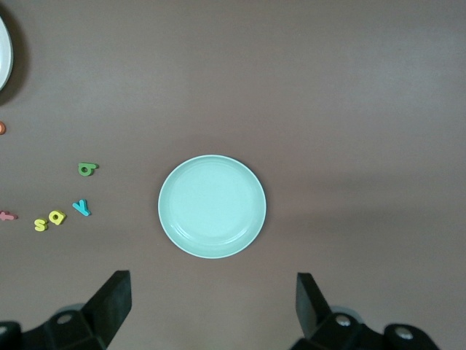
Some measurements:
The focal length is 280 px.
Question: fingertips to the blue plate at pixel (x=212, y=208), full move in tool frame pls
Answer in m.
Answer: Move the gripper 0.027 metres left, 0.045 metres down and 0.373 metres forward.

